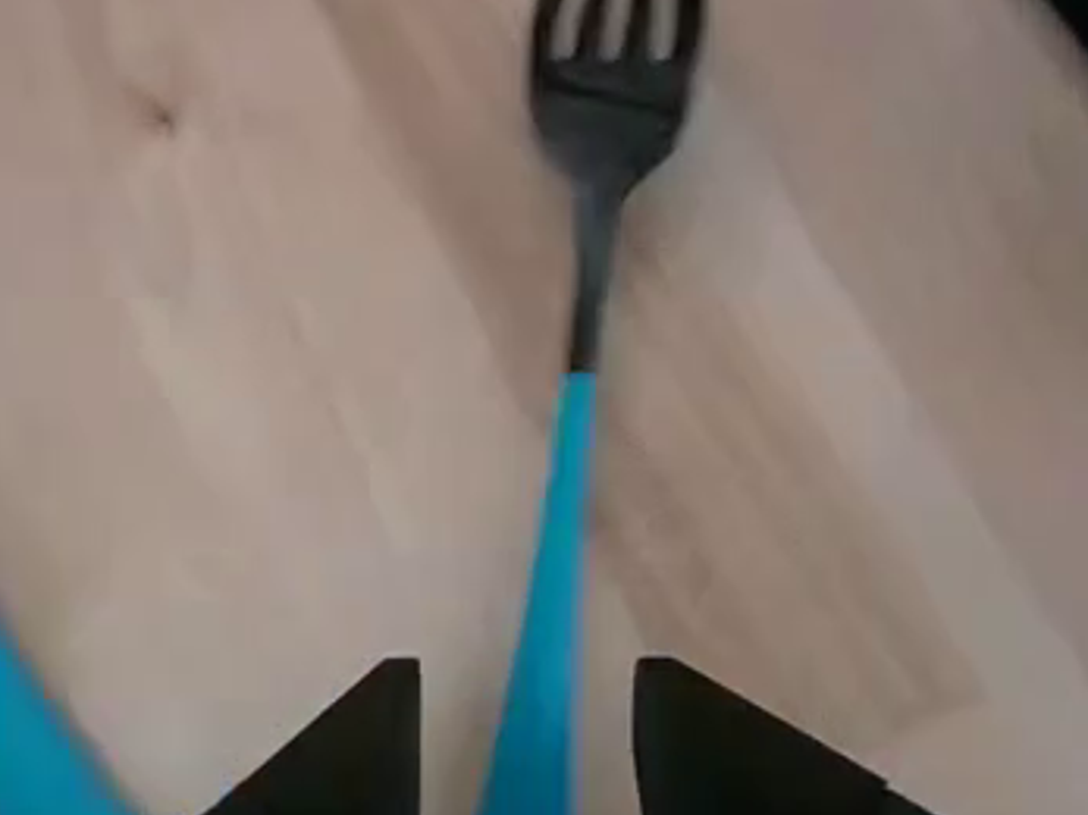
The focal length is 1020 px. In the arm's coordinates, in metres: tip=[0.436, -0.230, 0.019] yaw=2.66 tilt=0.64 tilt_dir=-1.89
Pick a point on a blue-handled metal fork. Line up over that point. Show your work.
Blue-handled metal fork: at (572, 424)
Going straight down, the gripper lands at: (528, 715)
Gap right in the picture: about 0.006 m
Gap up in the picture: about 0.038 m
Picture right, in the arm's axes = (cos(yaw), sin(yaw)) = (cos(2.66), sin(2.66)) = (-0.886, 0.463)
Picture up, in the arm's axes = (-sin(yaw), cos(yaw)) = (-0.463, -0.886)
Move = gap right * picture right + gap up * picture up = 0.006 * (-0.886, 0.463) + 0.038 * (-0.463, -0.886) = (-0.023, -0.031) m
Target = tip + move = (0.436, -0.230) + (-0.023, -0.031) = (0.413, -0.261) m
Distance to move = sqrt((-0.023)^2 + (-0.031)^2) = 0.039 m
Already lined up (within 0.02 m)? 0.039 >= 0.02, so no
